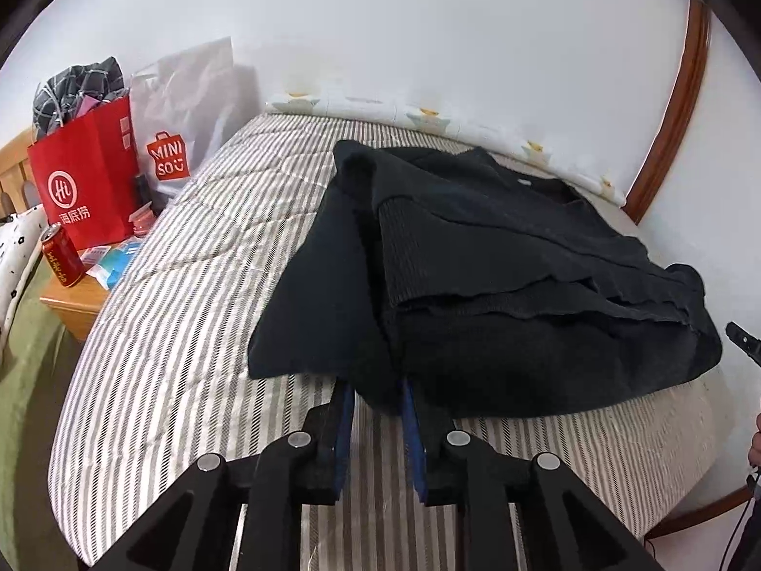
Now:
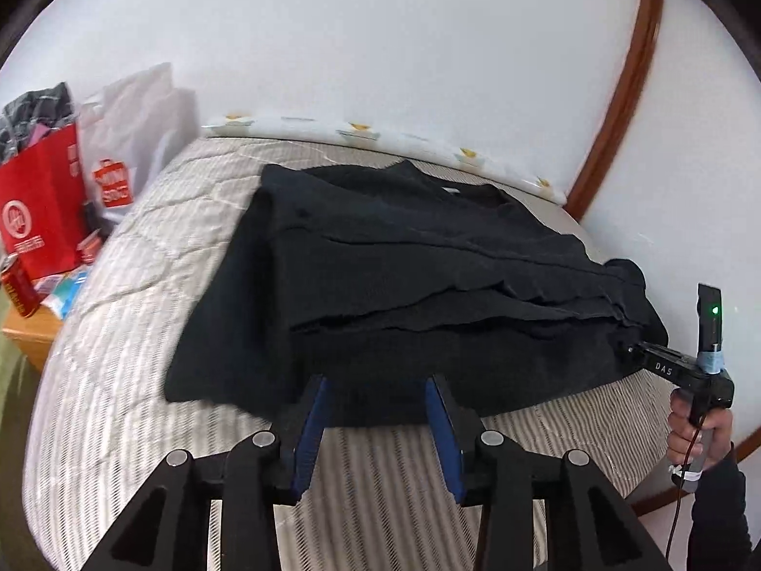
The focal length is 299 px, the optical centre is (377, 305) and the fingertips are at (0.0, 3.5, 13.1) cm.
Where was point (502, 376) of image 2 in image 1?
[586, 374]
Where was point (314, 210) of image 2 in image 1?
[410, 185]
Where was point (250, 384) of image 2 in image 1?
[344, 363]
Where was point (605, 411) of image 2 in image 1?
[664, 416]
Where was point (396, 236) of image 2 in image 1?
[492, 220]
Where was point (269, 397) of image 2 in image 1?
[368, 377]
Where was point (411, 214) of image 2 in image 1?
[492, 202]
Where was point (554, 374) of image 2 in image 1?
[627, 375]
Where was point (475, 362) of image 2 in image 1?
[564, 358]
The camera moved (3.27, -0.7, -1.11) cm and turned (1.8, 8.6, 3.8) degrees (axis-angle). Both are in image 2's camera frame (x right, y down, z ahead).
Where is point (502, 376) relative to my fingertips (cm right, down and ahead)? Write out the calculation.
In image 1: (586, 374)
Lens distortion: too large to triangulate
Estimated depth ≈ 20.3 cm
Right of the camera ≈ 9.2 cm
Down from the camera ≈ 5.2 cm
From the fingertips = (right, down, depth) − fingertips = (9.2, 5.2, 20.3) − (0.0, 3.5, 13.1) = (9.2, 1.7, 7.2) cm
If I closed now, would that point be between the fingertips? no
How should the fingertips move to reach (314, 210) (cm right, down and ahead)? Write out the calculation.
In image 1: (410, 185)
Lens distortion: too large to triangulate
Estimated depth ≈ 25.5 cm
Right of the camera ≈ -5.7 cm
Down from the camera ≈ -8.6 cm
From the fingertips = (right, down, depth) − fingertips = (-5.7, -8.6, 25.5) − (0.0, 3.5, 13.1) = (-5.7, -12.1, 12.4) cm
If I closed now, would that point be between the fingertips? no
